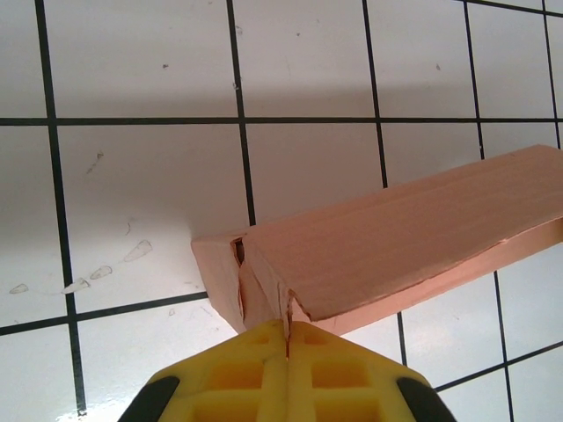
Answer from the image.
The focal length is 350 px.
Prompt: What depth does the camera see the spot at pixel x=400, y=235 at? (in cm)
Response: In camera coordinates, the spot at pixel x=400, y=235 has a depth of 9.6 cm.

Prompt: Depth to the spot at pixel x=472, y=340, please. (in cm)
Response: Along the camera's viewing axis, the spot at pixel x=472, y=340 is 26.9 cm out.

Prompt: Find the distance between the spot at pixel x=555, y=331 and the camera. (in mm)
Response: The depth of the spot at pixel x=555, y=331 is 304 mm.

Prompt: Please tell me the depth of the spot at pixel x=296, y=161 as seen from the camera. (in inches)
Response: Looking through the camera, the spot at pixel x=296, y=161 is about 8.8 in away.

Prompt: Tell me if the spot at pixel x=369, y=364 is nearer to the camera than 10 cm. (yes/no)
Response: yes

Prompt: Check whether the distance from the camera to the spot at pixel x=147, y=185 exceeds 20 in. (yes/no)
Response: no

